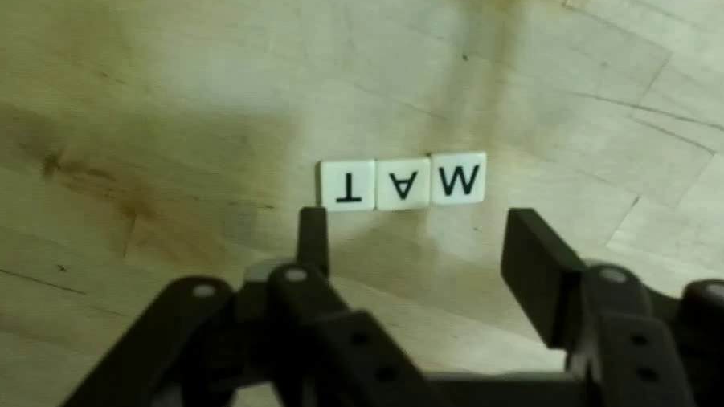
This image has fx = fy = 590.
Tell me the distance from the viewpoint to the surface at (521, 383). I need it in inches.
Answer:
The depth is 3.9 inches.
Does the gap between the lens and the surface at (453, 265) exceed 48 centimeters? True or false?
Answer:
false
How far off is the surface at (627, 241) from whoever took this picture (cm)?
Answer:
Maybe 23.0 centimeters.
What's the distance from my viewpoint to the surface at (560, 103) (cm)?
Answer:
It's roughly 20.2 centimeters from the lens.
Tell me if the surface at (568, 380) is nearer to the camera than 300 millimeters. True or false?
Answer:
true
